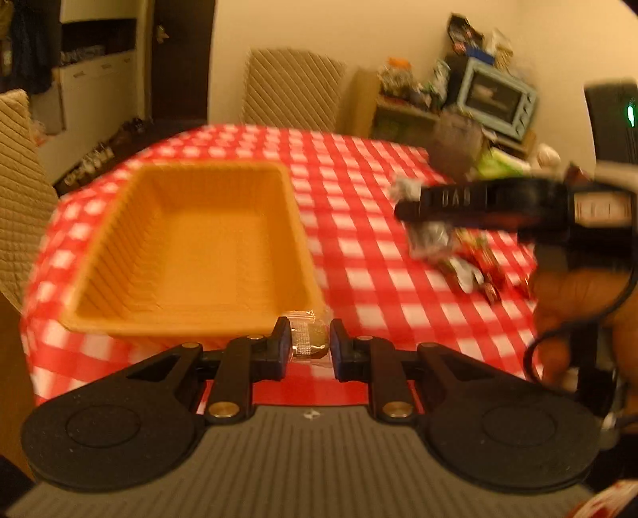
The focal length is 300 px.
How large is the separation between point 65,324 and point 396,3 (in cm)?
171.2

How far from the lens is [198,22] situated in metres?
2.19

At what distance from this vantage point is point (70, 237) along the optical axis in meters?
0.32

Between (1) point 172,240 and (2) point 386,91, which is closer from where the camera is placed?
(1) point 172,240

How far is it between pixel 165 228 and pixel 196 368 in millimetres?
332

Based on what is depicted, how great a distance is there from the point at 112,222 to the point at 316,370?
259 mm

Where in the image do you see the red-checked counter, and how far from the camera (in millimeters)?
(359, 175), 575 millimeters

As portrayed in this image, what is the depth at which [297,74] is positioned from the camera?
113.2 cm

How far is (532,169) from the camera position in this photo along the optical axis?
0.54m

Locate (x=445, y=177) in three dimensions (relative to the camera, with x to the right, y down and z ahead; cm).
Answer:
(33.5, -18.6, 67.2)

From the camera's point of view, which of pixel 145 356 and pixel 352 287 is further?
pixel 352 287

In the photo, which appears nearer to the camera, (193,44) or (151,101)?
(193,44)

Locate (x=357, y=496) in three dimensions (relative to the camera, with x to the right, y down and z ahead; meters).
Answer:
(0.008, 0.040, 0.036)

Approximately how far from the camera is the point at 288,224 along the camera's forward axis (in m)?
0.31

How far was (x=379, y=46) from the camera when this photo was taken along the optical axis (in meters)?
1.22

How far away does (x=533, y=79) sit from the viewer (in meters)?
1.03

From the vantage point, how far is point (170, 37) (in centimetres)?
226.2

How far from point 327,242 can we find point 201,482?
36.8cm
